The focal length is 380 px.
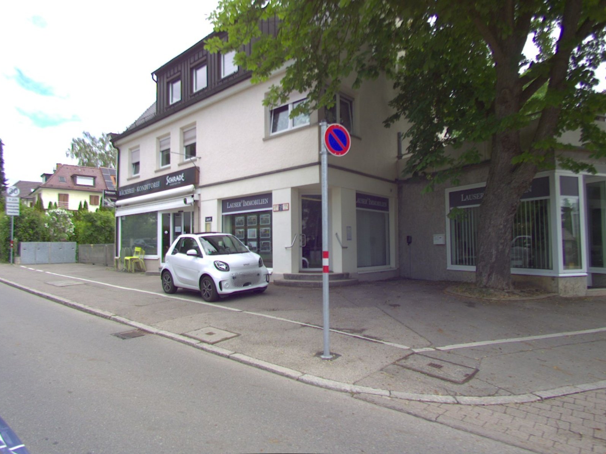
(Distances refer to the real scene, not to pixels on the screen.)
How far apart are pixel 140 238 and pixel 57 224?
10450 millimetres

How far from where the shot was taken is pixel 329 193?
460 inches

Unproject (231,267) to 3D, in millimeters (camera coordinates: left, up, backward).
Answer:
(1619, -886, -8478)

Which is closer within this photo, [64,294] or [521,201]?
[521,201]

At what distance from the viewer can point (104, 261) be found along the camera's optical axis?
1942cm

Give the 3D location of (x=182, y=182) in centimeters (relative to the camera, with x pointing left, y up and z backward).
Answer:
(457, 162, -1411)

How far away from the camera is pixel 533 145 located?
26.9 feet

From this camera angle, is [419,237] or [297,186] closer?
[297,186]

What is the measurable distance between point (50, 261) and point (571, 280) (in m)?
23.9

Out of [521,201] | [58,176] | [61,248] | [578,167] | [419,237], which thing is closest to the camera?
[578,167]

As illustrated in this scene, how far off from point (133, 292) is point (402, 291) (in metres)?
7.30

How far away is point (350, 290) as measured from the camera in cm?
979

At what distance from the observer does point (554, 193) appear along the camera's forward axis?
29.6ft

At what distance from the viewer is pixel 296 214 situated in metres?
11.0

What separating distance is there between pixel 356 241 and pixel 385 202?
8.55 ft

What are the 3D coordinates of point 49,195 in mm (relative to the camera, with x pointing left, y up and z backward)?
(33803, 4135, -48878)

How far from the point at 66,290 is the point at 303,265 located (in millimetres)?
7218

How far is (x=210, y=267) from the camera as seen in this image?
27.6 feet

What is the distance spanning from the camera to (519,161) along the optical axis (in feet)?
26.1

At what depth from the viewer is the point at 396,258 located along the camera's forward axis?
13423 millimetres

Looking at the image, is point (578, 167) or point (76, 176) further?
point (76, 176)

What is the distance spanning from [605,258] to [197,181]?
1261 centimetres

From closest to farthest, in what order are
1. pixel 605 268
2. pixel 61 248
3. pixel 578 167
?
pixel 578 167 < pixel 605 268 < pixel 61 248
